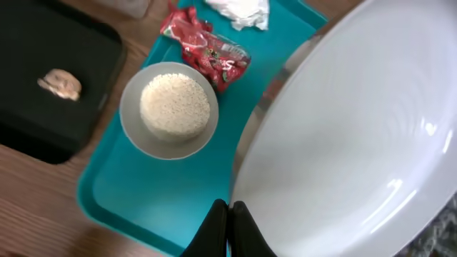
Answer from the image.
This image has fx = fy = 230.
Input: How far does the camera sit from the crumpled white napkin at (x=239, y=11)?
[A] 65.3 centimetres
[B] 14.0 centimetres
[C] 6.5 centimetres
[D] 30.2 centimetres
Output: [D] 30.2 centimetres
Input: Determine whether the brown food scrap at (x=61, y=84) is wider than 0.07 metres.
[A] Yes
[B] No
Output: [B] No
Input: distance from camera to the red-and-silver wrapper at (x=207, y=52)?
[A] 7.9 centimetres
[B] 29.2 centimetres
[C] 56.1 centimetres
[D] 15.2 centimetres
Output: [B] 29.2 centimetres
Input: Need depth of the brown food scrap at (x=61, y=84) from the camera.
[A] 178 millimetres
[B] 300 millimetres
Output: [B] 300 millimetres
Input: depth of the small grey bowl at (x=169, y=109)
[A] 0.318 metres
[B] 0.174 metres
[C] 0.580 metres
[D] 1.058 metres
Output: [A] 0.318 metres
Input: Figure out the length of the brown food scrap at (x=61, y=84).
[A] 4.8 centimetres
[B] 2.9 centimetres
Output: [A] 4.8 centimetres
